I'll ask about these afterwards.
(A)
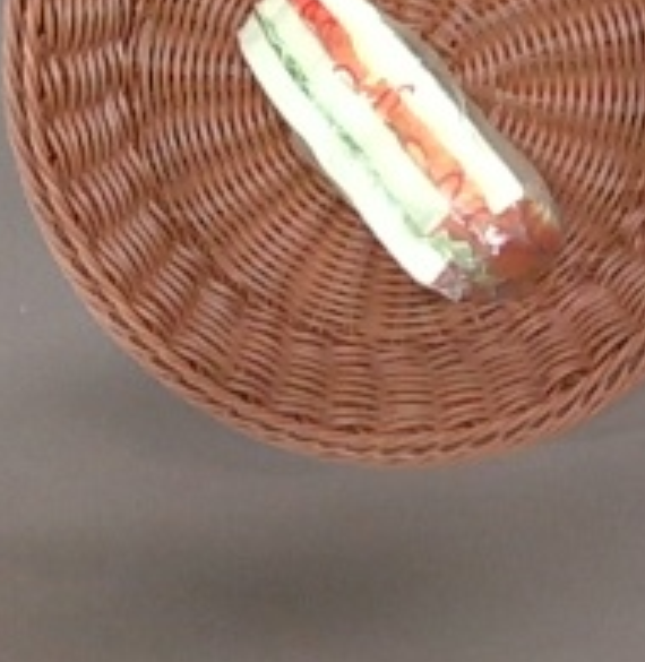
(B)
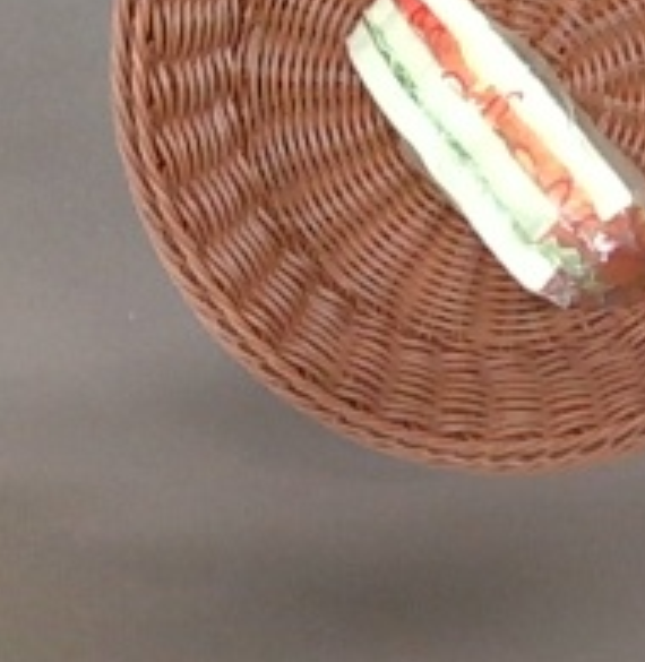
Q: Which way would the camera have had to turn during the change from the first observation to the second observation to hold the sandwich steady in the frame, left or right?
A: right
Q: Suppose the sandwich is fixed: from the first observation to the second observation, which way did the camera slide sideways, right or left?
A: left
